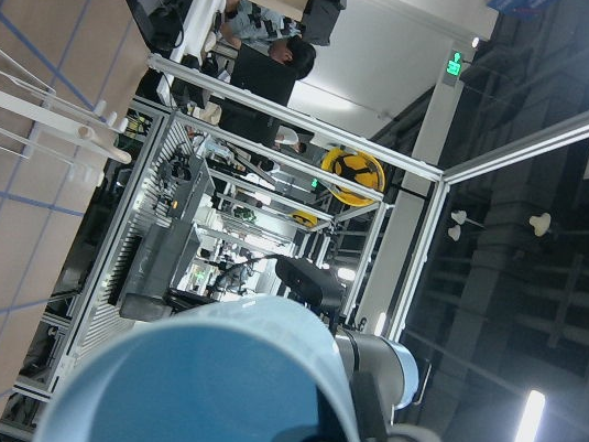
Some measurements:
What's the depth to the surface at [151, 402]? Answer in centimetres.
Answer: I'd say 17.7 cm.
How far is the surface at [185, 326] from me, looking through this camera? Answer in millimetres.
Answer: It's about 181 mm away.
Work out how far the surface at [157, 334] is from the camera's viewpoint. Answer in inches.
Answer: It's roughly 6.7 in from the lens.
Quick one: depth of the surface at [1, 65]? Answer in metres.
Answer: Roughly 0.663 m from the viewpoint.
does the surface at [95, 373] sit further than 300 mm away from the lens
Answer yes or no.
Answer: no
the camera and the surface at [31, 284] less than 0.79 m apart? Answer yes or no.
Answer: no
